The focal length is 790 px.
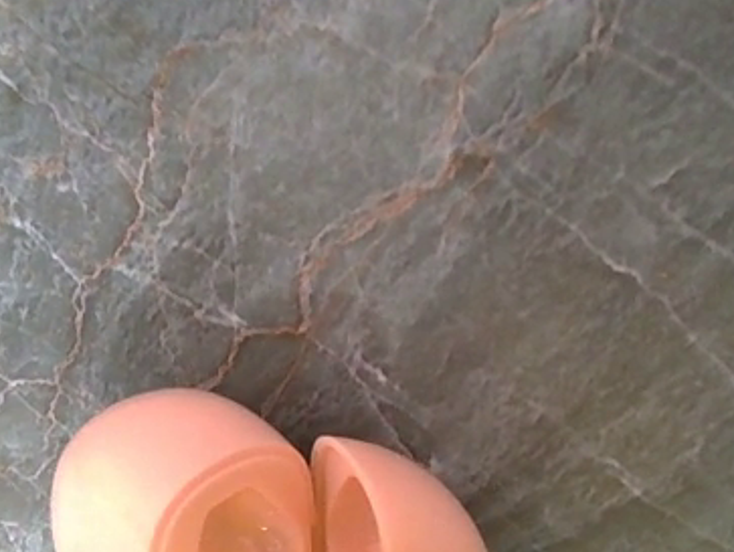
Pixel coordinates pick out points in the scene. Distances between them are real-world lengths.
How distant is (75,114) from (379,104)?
38mm

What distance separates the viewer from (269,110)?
0.089 m

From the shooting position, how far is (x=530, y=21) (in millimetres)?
76

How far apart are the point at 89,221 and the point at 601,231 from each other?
6.3cm

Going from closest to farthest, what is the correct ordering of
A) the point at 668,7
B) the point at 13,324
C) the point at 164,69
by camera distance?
the point at 668,7 → the point at 164,69 → the point at 13,324

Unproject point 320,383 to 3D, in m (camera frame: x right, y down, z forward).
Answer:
(-0.006, 0.013, 0.098)

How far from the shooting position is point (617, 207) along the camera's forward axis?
0.078m

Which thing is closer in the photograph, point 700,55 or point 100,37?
point 700,55

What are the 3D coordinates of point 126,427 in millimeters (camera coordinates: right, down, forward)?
(-29, 18, 96)

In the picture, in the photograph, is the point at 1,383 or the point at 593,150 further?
the point at 1,383

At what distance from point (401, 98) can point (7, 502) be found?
3.59 inches

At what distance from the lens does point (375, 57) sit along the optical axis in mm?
83

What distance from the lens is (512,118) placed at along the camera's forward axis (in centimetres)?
8.0

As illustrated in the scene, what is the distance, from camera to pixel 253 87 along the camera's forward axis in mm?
89

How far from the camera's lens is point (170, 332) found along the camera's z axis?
0.340 ft

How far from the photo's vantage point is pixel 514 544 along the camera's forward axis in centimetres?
9.5
